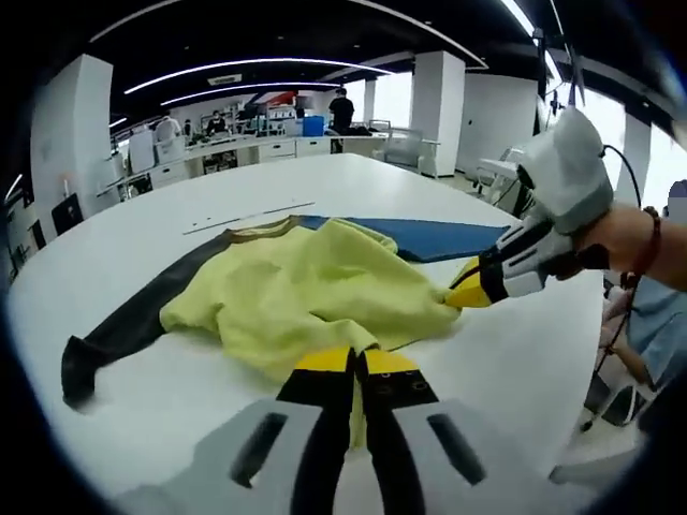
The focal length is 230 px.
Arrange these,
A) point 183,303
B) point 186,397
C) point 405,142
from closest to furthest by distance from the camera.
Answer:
point 186,397
point 183,303
point 405,142

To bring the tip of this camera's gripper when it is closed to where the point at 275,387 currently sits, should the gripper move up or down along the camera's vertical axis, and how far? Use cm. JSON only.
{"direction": "down", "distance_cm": 5.5}

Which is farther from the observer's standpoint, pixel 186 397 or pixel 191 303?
pixel 191 303

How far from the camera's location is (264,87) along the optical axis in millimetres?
4553

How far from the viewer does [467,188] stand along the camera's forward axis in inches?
133.80

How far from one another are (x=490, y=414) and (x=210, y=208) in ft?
2.054

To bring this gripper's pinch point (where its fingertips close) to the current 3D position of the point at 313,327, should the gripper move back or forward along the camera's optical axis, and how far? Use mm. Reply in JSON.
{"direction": "forward", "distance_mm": 38}

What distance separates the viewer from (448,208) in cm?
48.8

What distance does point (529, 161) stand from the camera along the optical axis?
11.0 cm

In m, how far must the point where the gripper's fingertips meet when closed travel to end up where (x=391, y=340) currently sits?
0.081

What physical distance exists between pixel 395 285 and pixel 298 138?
2325 millimetres

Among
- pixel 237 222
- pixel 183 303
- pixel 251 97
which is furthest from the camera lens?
pixel 251 97

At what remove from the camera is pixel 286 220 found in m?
0.393

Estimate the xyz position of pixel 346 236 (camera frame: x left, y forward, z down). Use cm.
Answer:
(0.8, 24.6, -1.8)

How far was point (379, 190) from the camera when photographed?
56.8cm

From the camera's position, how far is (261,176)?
687mm

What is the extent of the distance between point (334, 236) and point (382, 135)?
9.828 feet

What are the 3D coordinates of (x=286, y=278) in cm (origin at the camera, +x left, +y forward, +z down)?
(6.8, 21.9, 2.5)

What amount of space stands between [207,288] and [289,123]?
2.750 meters

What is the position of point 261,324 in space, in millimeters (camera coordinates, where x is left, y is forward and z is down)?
(75, 168, 58)

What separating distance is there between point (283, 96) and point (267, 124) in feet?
4.729

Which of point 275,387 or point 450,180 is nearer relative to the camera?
point 275,387

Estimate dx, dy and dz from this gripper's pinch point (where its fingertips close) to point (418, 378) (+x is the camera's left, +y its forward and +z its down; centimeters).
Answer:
(-2.9, -4.3, 0.1)

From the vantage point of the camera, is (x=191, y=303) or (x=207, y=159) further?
(x=207, y=159)

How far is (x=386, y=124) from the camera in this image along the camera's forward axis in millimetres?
3931

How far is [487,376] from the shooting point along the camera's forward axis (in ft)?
0.512
